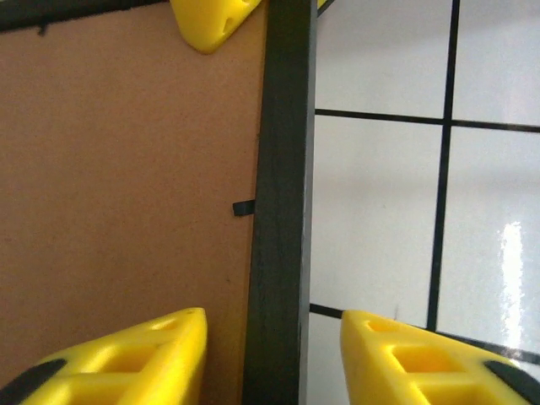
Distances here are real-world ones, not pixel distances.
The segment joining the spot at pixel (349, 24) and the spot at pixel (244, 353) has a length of 187 mm.
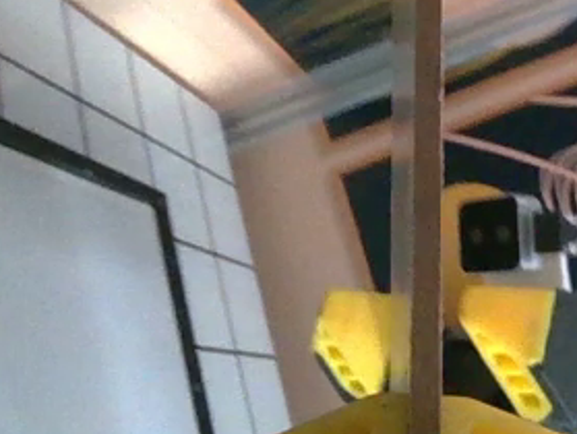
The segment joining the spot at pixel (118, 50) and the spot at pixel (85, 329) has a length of 306 mm.
